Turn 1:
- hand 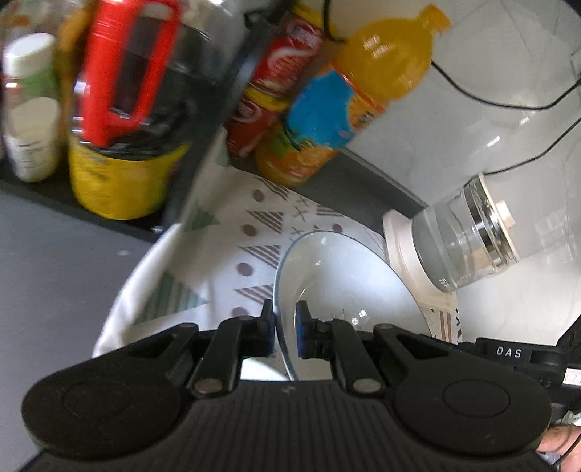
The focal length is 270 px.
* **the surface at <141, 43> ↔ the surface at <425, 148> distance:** 0.410 m
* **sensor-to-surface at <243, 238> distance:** 0.277 m
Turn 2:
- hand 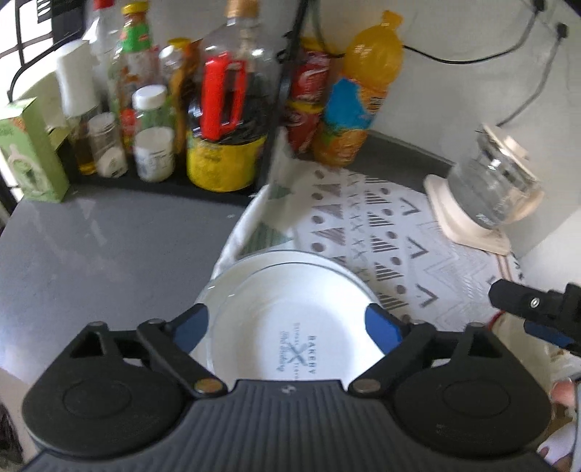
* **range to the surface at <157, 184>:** 0.324 m
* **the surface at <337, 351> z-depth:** 0.270 m
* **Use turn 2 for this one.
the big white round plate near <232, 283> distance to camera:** 0.264 m
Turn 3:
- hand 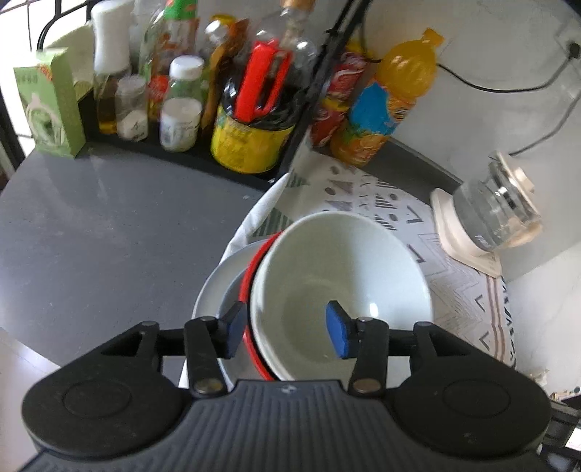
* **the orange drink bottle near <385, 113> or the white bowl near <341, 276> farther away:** the orange drink bottle
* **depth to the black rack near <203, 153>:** 0.346 m
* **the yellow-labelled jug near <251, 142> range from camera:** 0.295 m
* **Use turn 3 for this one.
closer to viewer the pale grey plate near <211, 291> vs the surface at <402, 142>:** the pale grey plate near <211, 291>
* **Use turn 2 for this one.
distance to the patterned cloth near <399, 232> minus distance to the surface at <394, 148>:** -0.079 m
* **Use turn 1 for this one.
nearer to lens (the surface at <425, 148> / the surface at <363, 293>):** the surface at <363, 293>
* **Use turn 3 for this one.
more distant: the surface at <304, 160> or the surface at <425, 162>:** the surface at <425, 162>
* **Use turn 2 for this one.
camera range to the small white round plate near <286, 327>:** 0.274 m
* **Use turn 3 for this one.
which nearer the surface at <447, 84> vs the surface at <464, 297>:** the surface at <447, 84>
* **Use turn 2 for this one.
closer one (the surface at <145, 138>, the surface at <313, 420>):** the surface at <313, 420>
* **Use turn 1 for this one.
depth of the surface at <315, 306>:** 0.178 m
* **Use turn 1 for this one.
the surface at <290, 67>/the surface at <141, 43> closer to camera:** the surface at <141, 43>
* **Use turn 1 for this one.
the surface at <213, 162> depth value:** 0.235 m
